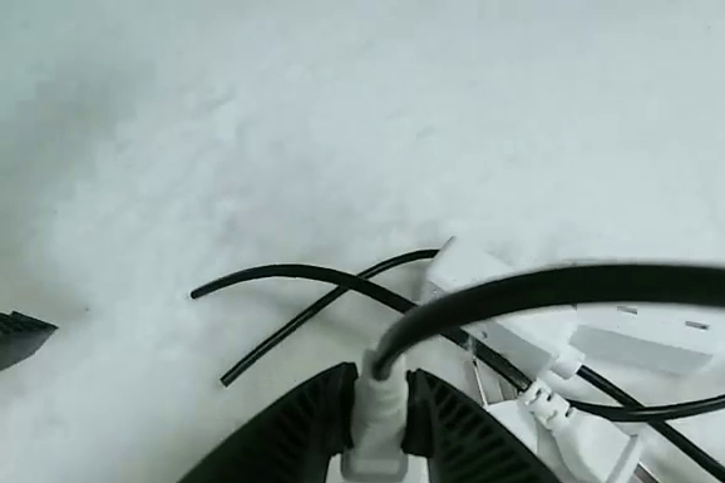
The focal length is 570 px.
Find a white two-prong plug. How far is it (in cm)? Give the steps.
Position in the image: (378, 414)
Endpoints: (352, 413), (405, 423)
Span in pixels = √((405 − 352)² + (423 − 413)²) = 54 px
True span ≈ 1.2 cm
Depth = focal length × true span ÷ span in pixels = 570 × 1.2 ÷ 54 = 12.7 cm
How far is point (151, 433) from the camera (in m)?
0.190
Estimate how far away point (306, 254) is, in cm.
22.6
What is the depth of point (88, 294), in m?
0.218
